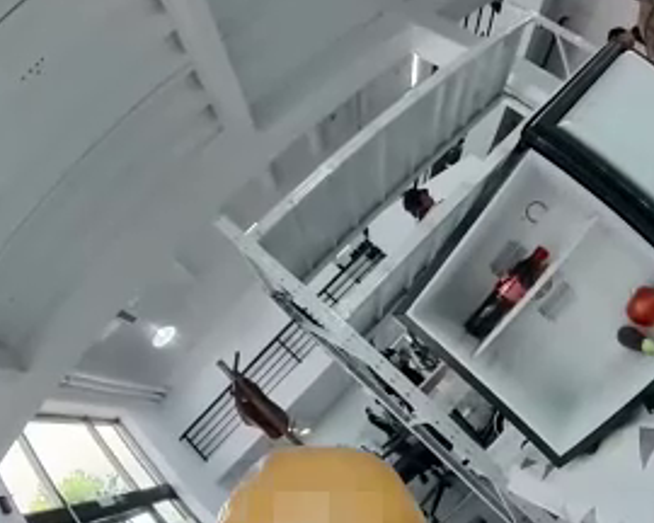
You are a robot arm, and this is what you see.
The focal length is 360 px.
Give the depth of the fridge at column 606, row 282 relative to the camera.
~0.68 metres

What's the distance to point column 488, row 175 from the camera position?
~1.31 metres

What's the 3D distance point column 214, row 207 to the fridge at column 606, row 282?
~1.91 metres

